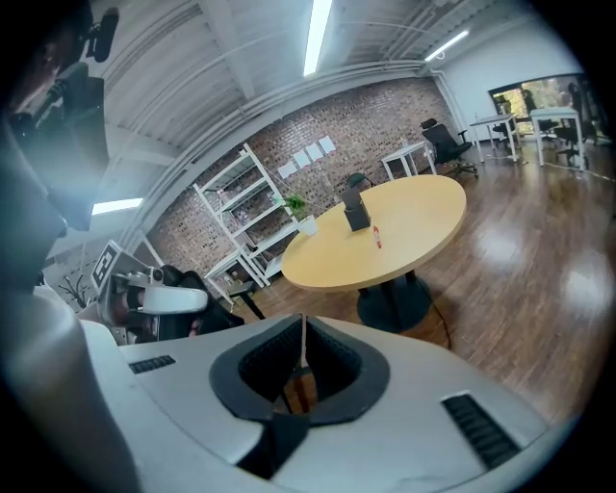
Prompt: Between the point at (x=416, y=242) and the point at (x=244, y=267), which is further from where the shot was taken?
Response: point at (x=244, y=267)

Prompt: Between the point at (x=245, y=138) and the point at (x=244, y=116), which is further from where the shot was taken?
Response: point at (x=245, y=138)

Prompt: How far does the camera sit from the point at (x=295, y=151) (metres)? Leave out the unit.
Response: 2.28

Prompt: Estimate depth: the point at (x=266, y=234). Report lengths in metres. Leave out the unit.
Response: 2.68

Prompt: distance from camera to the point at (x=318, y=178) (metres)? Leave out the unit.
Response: 2.47

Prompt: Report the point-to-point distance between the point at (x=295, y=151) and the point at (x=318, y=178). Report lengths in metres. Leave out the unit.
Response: 0.63

